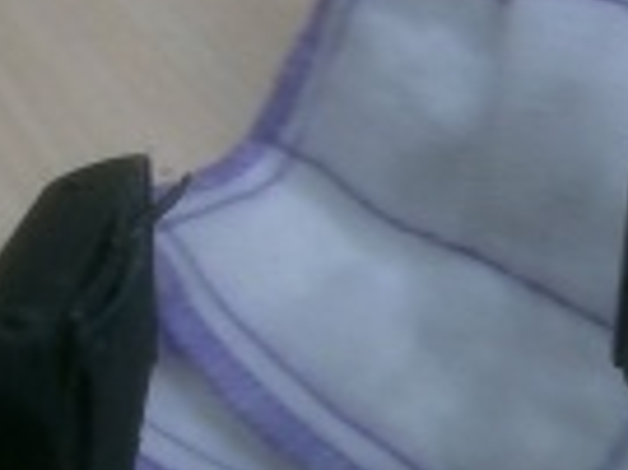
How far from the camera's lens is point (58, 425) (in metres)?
0.070

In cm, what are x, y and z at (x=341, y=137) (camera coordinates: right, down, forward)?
(0.5, -1.7, 17.2)

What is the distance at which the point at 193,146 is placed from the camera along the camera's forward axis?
20.2cm

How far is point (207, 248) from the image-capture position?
171 mm

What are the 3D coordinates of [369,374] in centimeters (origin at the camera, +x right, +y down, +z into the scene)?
(0.9, 2.2, 16.2)

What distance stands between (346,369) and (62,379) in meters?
0.095

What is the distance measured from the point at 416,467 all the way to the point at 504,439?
1.4cm

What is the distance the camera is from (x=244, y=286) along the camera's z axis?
169mm

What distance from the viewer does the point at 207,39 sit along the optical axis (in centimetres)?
21.7

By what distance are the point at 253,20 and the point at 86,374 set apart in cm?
15.8

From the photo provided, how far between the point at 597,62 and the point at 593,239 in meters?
0.026

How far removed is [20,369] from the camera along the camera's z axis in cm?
6.9

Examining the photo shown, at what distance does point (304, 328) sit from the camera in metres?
0.166

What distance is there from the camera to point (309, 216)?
17.8cm

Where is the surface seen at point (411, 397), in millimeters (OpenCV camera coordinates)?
(15, 25, 159)

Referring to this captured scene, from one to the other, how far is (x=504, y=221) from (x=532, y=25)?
30 millimetres

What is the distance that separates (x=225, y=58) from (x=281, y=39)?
1.3cm

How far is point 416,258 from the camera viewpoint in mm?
169
